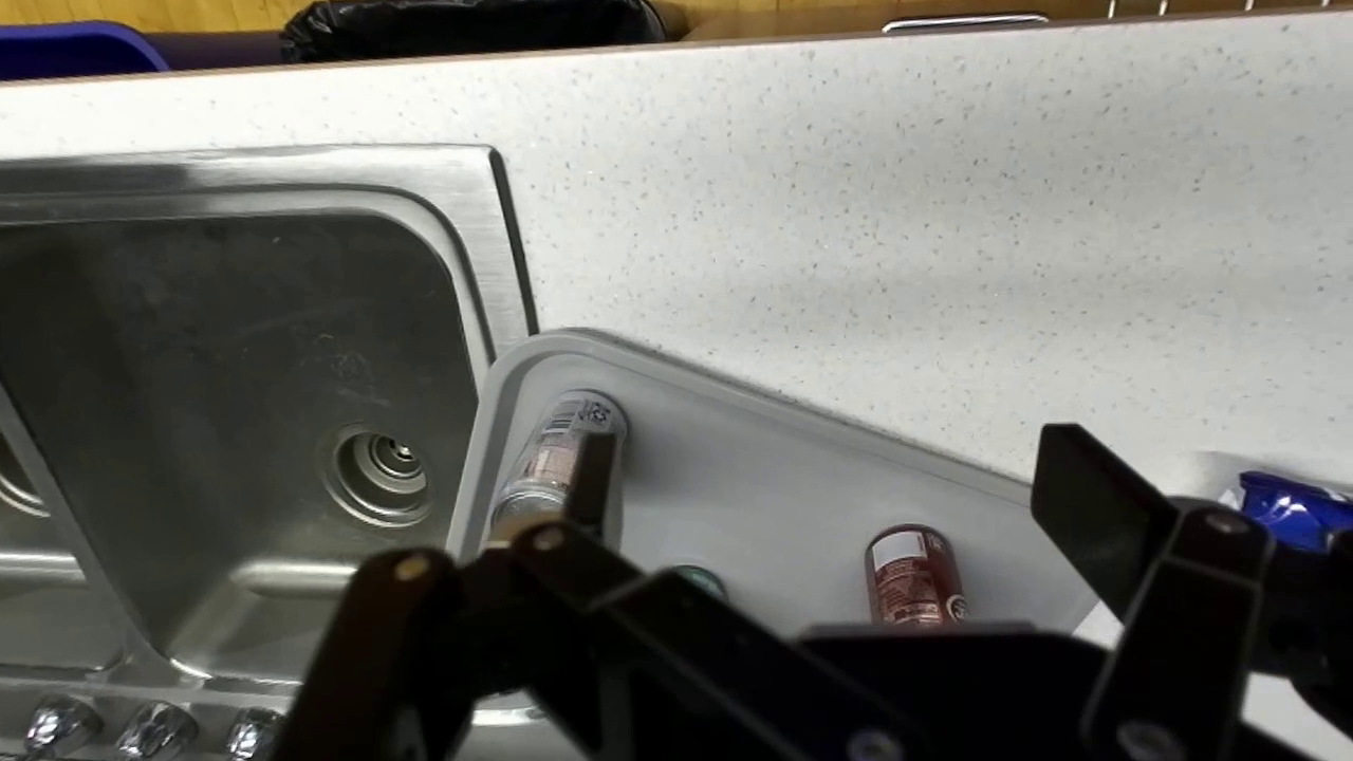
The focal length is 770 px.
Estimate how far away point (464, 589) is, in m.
0.110
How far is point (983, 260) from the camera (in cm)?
41.8
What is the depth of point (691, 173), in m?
0.415
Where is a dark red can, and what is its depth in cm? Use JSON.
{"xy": [909, 556], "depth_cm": 47.5}
